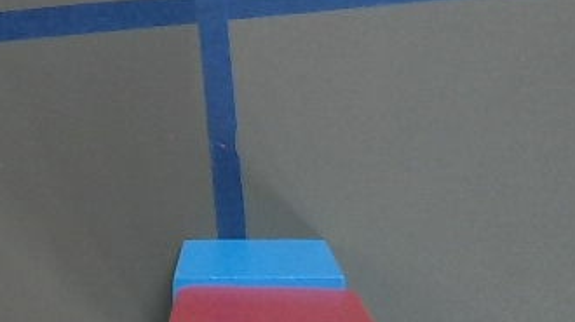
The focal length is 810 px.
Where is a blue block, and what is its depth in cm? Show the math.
Location: (260, 263)
Edge pixels: (177, 268), (335, 261)
Span in pixels = sqrt((335 - 177)**2 + (268 - 261)**2) = 158 px
Actual span ~ 4.7 cm
Depth = focal length * actual span / span in pixels = 810 * 4.7 / 158 = 24.1 cm
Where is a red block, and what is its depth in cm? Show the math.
Location: (209, 312)
Edge pixels: (173, 313), (366, 313)
Span in pixels = 366 - 173 = 193 px
Actual span ~ 4.8 cm
Depth = focal length * actual span / span in pixels = 810 * 4.8 / 193 = 20.1 cm
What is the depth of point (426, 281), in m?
0.275
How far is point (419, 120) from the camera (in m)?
0.272
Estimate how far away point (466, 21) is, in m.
0.269
